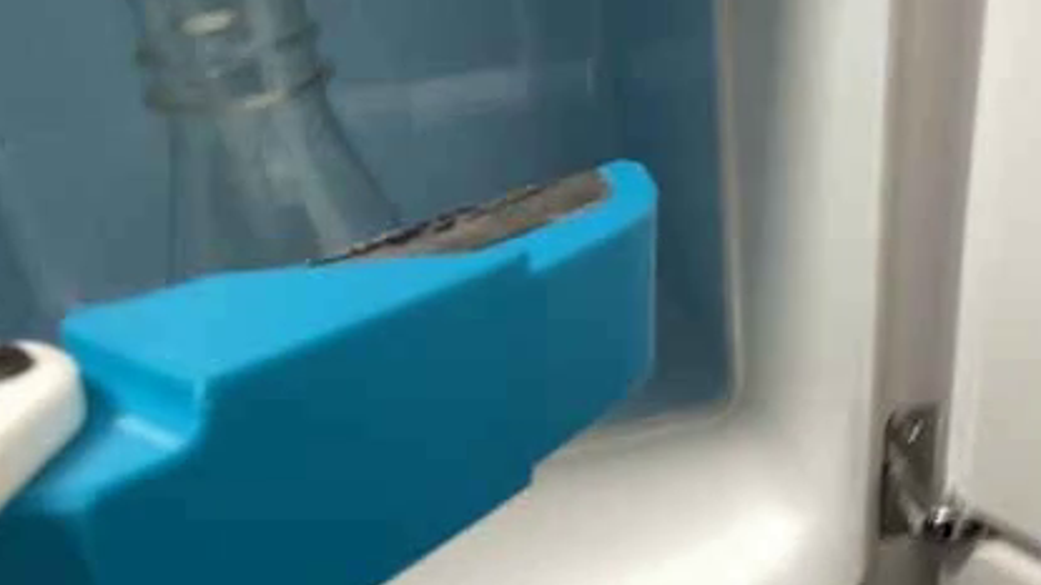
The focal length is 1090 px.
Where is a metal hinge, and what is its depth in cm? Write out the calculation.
Position in the image: (921, 505)
Opposite edges: (931, 405), (931, 538)
Span in pixels = 538 - 405 = 133 px
Real span: about 2.7 cm
Distance = focal length * real span / span in pixels = 1090 * 2.7 / 133 = 22.1 cm
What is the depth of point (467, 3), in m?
0.35
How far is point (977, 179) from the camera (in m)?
0.19
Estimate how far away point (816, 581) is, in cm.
25.1
